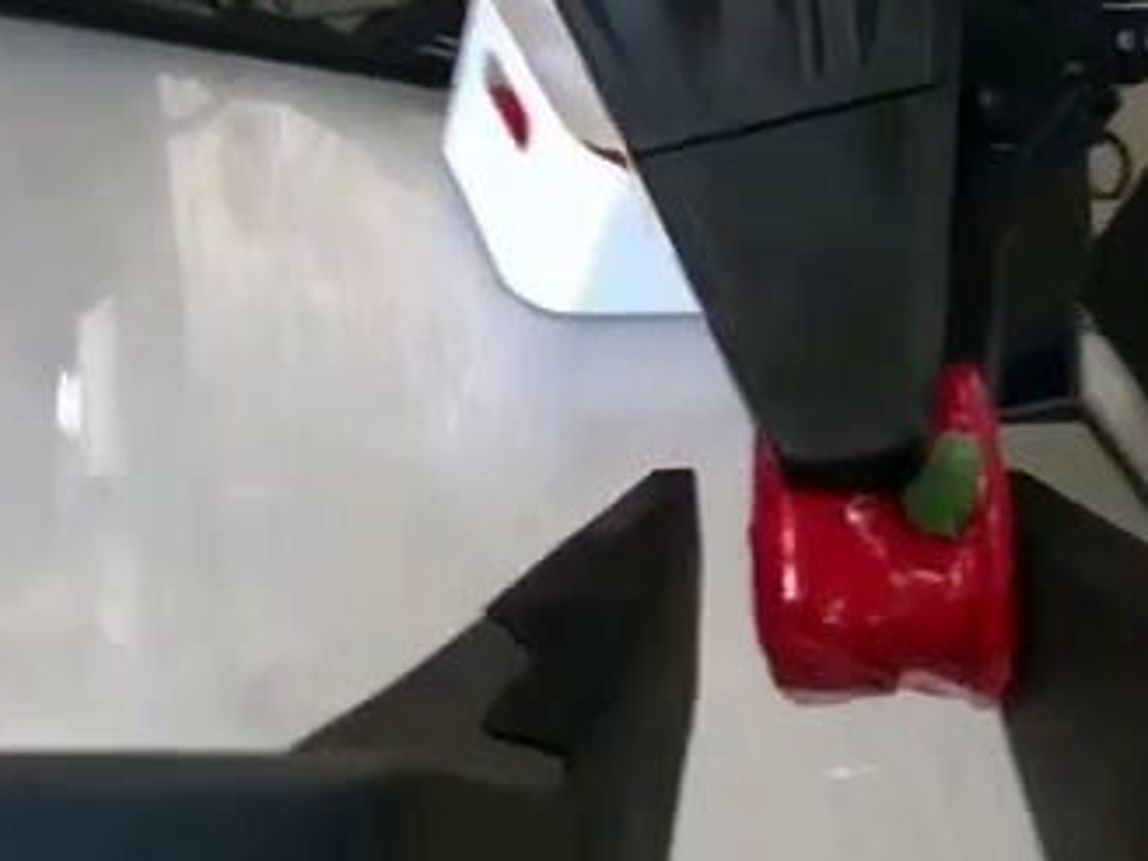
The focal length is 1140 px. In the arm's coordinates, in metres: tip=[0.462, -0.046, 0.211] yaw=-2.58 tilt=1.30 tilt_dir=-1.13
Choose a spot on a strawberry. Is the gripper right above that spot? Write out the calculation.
Strawberry: pixel (880, 582)
Spot straight below the gripper: (850, 529)
Gap right in the picture ~ -0.002 m
Gap up in the picture ~ -0.015 m
Picture right, in the arm's axes = (cos(yaw), sin(yaw)) = (cos(-2.58), sin(-2.58)) = (-0.846, -0.533)
Picture up, in the arm's axes = (-sin(yaw), cos(yaw)) = (0.533, -0.846)
Move = gap right * picture right + gap up * picture up = -0.002 * (-0.846, -0.533) + (-0.015) * (0.533, -0.846) = (-0.006, 0.014) m
Target = tip + move = (0.462, -0.046) + (-0.006, 0.014) = (0.456, -0.032) m
Length of the move = sqrt((-0.006)**2 + 0.014**2) = 0.015 m
Lined up (within 0.02 m)? 0.015 < 0.02, so yes
